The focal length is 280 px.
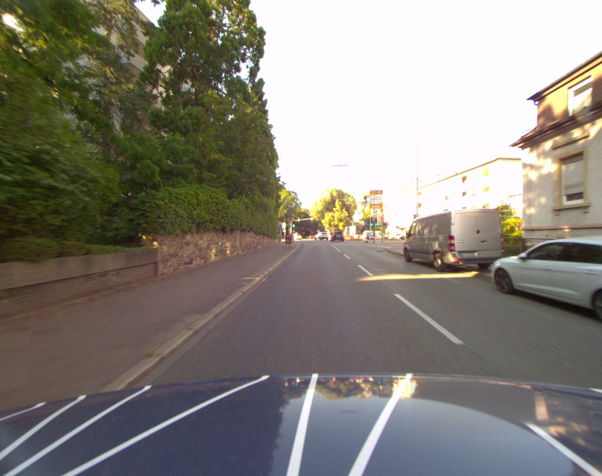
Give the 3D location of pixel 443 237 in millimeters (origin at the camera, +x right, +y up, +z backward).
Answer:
(5338, 15, -10135)

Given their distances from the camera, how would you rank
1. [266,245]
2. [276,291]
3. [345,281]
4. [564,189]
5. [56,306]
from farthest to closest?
[266,245]
[564,189]
[345,281]
[276,291]
[56,306]

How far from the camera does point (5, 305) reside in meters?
4.68

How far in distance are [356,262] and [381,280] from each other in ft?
16.3

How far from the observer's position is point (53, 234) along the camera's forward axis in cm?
581

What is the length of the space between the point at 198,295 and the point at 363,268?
7.03 meters

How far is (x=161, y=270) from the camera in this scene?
29.8 feet

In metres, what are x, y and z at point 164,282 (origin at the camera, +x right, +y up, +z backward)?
(-4.15, -1.37, -8.78)

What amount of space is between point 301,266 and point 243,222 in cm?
570

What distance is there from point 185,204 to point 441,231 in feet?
31.3

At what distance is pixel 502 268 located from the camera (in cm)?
665

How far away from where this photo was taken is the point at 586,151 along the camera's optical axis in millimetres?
9844

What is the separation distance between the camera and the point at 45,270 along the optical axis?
17.4 feet

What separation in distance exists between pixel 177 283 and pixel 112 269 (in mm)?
2045

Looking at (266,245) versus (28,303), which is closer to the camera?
(28,303)

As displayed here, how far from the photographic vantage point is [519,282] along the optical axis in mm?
6114

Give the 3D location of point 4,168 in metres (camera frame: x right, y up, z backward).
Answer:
(-4.26, 1.01, -4.24)

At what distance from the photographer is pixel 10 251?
4832mm

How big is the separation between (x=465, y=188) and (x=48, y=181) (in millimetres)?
55165

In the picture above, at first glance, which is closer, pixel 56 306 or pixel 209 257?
pixel 56 306

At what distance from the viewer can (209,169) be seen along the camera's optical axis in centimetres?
1599

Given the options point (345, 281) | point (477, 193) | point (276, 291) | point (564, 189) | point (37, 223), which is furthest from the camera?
point (477, 193)

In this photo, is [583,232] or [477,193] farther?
[477,193]
